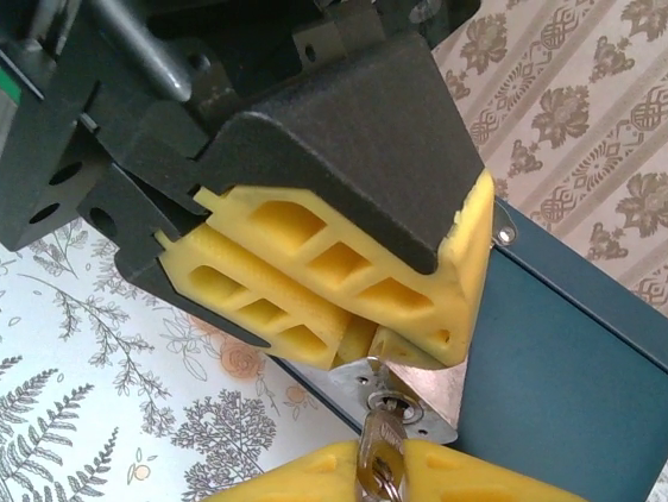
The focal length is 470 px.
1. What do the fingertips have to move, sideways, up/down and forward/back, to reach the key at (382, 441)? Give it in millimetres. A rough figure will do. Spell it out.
right zero millimetres, up eight millimetres and back three millimetres
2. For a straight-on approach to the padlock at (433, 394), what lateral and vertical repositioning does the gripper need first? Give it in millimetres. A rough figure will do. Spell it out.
right eleven millimetres and up nine millimetres
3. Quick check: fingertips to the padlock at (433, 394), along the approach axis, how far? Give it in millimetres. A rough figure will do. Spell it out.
ten millimetres
